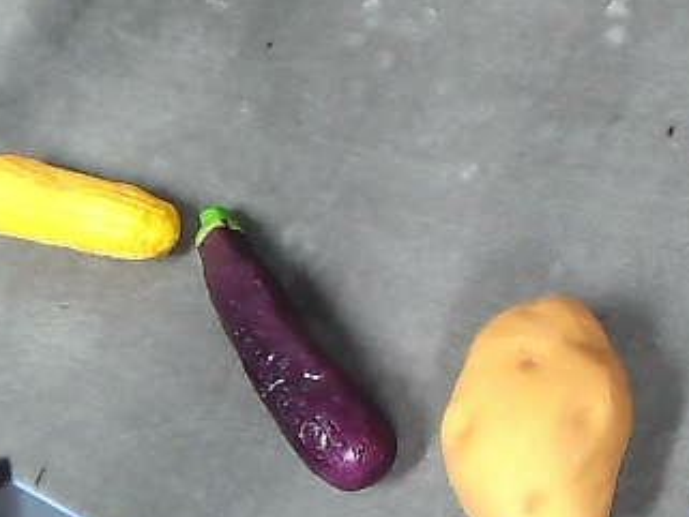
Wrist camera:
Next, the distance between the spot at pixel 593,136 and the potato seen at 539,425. Approximately 150 mm.
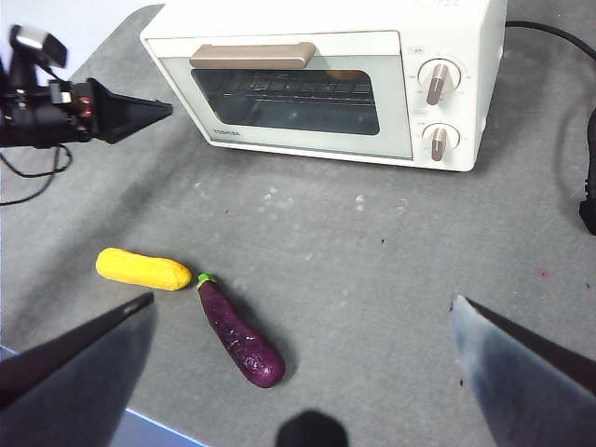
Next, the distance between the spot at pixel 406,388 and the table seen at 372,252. Approximately 146 mm.
